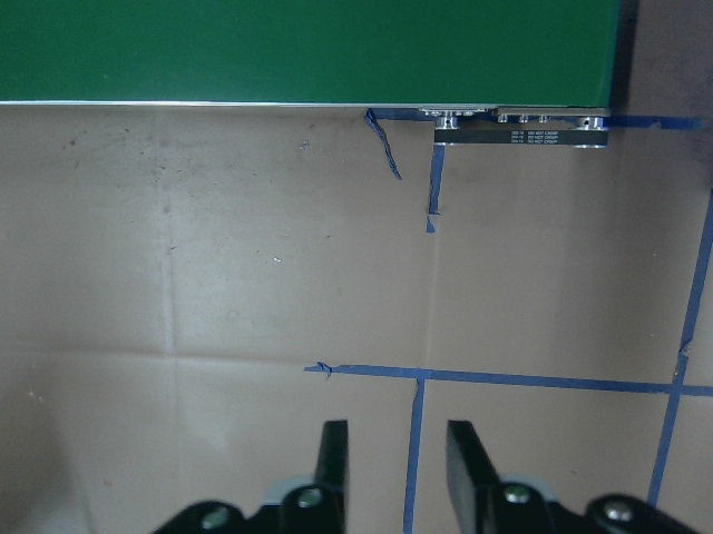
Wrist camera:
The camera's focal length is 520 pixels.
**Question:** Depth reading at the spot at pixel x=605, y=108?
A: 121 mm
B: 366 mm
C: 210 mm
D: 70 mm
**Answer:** B

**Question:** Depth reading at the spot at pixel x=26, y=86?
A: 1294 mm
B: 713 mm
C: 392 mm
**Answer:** C

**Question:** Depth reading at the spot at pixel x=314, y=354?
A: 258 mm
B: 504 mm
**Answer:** B

